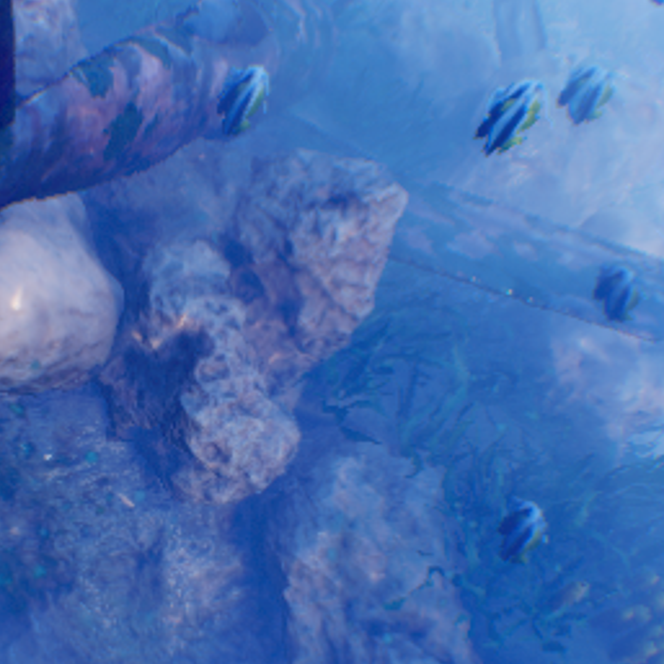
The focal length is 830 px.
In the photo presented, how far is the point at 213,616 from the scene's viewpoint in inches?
368

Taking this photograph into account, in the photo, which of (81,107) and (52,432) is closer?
(81,107)

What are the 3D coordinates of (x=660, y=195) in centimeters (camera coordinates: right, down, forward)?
(670, -266, 2024)

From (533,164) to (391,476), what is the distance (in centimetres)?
664

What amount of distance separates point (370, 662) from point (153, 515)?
2819mm

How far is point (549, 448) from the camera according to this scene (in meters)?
12.0

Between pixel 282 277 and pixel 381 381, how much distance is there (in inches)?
97.6

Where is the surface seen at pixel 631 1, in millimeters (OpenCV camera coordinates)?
(6538, -7334, 22514)

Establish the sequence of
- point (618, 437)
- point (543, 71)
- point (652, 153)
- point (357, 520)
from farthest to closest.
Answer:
1. point (652, 153)
2. point (543, 71)
3. point (618, 437)
4. point (357, 520)

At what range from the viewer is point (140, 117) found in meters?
7.31

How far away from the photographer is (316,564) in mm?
8709

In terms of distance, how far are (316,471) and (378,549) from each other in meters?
1.08

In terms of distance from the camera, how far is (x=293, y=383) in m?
9.65

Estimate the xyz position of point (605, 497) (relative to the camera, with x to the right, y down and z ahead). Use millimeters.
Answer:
(3533, 2316, 11817)

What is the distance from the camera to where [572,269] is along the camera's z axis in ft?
37.0

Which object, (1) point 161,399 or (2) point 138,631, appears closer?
(1) point 161,399

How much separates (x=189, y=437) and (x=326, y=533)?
2.47 meters

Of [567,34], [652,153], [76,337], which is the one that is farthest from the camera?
[567,34]

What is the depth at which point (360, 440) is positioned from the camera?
9623mm

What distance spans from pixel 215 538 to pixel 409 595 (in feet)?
7.31

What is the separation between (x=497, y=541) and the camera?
10234mm

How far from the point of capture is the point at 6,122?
536 cm

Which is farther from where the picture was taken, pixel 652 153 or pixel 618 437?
pixel 652 153
